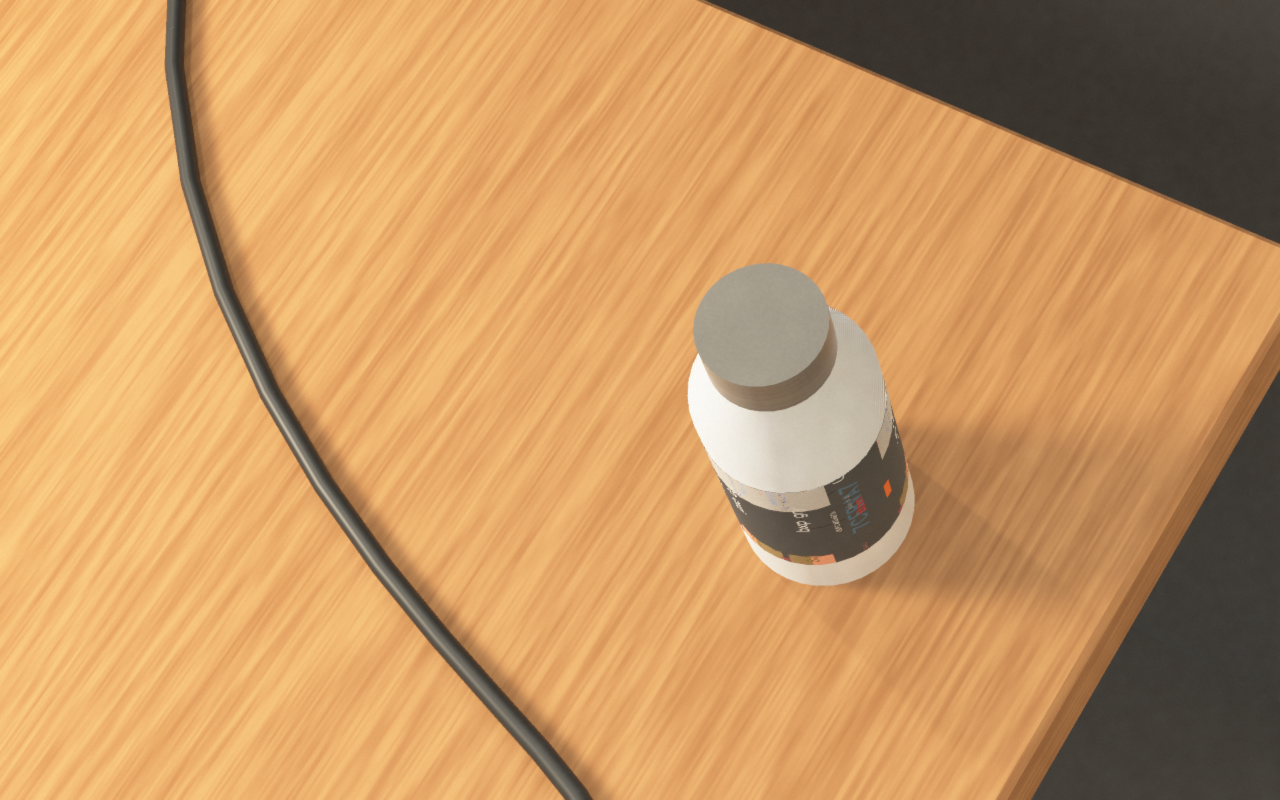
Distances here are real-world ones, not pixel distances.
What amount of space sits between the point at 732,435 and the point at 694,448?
0.09 meters

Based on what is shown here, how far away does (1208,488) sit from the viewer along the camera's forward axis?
0.61 m

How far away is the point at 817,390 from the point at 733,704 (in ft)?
0.34

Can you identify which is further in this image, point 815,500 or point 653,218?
point 653,218

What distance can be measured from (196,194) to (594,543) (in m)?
0.17

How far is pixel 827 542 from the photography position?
0.57 meters

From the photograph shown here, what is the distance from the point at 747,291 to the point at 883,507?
0.08 metres

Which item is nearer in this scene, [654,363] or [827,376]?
[827,376]

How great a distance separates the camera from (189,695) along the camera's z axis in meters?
0.62

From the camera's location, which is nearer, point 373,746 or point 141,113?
point 373,746

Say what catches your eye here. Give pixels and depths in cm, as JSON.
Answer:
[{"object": "bottle", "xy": [799, 426], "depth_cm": 52.2}]

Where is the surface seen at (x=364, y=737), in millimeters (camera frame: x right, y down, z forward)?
(-70, 86, 603)

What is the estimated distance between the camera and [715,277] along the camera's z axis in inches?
25.11

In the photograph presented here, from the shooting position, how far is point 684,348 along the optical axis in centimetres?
63.1

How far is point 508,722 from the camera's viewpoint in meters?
0.59

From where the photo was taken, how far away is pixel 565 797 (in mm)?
580

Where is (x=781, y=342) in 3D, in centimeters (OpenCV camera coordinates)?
(3.1, -1.2, 50.9)

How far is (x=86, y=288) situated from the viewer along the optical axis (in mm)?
680
